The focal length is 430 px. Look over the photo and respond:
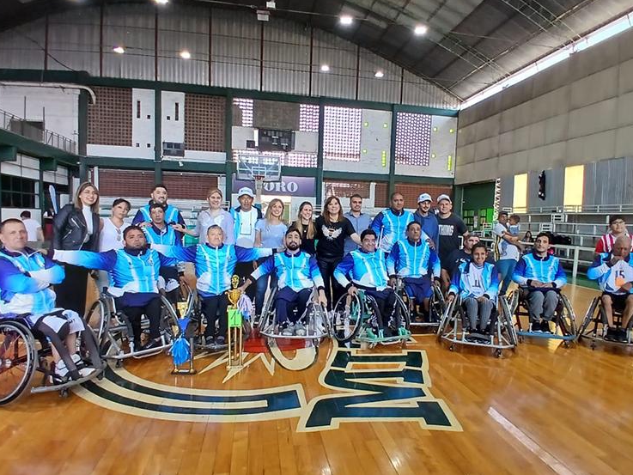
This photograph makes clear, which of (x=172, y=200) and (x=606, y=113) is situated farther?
(x=172, y=200)

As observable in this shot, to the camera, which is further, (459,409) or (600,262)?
(600,262)

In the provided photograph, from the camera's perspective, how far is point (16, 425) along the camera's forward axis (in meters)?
2.32

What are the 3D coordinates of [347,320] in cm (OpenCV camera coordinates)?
(28, 75, 386)

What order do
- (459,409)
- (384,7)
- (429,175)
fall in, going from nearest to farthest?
(459,409)
(384,7)
(429,175)

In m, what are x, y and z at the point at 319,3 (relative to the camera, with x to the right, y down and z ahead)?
(0.12, -8.28, 15.73)

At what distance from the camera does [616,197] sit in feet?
35.4

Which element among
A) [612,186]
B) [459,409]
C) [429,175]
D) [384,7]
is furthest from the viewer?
[429,175]

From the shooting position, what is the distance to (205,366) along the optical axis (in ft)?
10.8

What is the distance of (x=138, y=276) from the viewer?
10.5ft

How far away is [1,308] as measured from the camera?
103 inches

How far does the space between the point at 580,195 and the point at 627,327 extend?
9.76 m

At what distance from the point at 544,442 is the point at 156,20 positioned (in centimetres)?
1868

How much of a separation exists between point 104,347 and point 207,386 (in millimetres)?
917

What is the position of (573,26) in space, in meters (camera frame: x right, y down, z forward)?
(7.01, -5.75, 11.79)

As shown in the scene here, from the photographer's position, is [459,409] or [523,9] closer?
[459,409]

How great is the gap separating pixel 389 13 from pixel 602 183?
889 centimetres

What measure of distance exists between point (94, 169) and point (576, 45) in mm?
16433

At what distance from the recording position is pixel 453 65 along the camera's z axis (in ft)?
54.5

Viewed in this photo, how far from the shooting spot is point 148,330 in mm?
3688

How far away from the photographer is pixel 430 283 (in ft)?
13.8

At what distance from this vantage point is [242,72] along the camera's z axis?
17.2 metres

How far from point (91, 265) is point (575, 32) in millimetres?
13762
